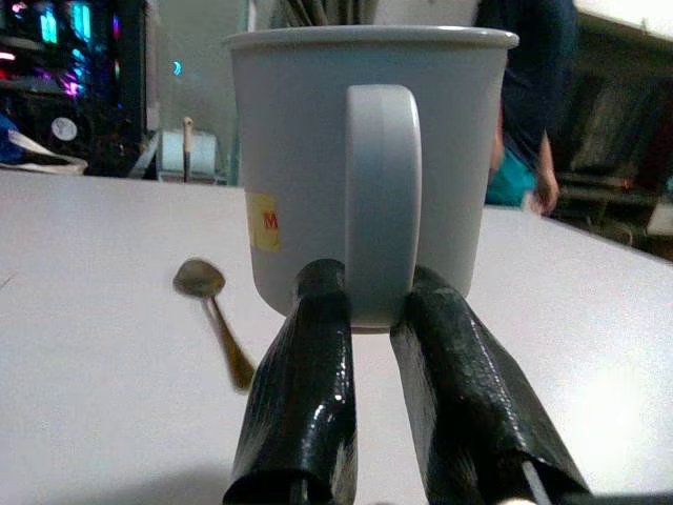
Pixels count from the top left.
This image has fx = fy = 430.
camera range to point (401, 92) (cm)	8.8
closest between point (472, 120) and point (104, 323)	point (472, 120)
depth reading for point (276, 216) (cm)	12.2
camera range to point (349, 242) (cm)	8.2
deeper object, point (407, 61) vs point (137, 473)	point (137, 473)
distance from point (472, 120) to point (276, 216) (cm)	5.8
